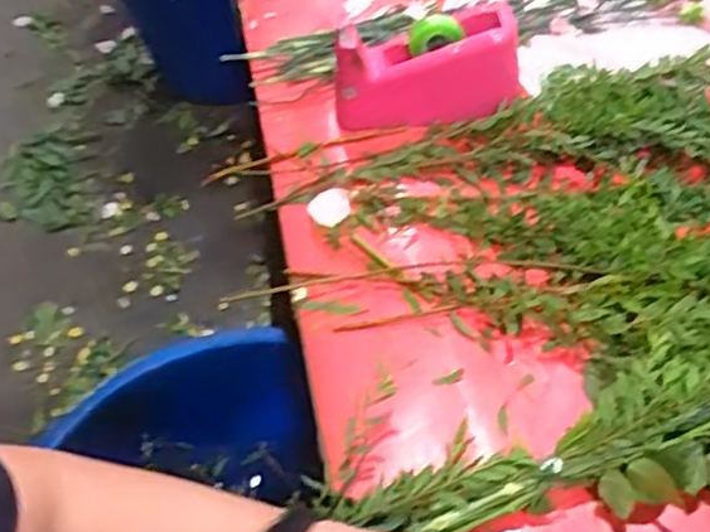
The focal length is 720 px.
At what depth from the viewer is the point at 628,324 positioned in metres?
0.56

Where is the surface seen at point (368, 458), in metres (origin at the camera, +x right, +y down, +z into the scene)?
(0.013, 0.150, 0.579)

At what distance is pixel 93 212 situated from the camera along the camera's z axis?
1.83m

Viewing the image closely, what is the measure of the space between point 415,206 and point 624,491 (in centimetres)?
32.7

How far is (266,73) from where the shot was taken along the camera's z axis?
879mm

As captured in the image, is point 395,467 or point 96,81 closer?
point 395,467

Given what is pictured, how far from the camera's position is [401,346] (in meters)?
0.64

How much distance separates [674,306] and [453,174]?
28.1 centimetres

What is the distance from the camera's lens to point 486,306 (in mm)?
623

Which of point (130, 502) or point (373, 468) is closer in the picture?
point (130, 502)

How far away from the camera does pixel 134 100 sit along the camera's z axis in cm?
201.8

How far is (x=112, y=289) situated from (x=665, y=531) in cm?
138.9

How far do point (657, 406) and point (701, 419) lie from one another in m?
0.04

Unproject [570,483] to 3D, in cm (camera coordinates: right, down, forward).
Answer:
(16.1, 16.3, 52.7)

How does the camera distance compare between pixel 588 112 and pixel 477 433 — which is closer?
pixel 477 433

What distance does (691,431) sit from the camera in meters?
0.51

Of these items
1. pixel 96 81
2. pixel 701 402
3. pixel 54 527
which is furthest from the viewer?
pixel 96 81

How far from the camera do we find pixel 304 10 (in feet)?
3.18

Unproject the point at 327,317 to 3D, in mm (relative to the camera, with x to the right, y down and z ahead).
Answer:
(-22, 45, 663)

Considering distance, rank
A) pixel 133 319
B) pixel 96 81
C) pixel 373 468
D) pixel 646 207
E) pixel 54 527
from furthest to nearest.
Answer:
pixel 96 81, pixel 133 319, pixel 646 207, pixel 373 468, pixel 54 527

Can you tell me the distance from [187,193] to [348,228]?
1.16 m

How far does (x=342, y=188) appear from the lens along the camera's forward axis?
0.74 metres

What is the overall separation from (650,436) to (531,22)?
0.55 m
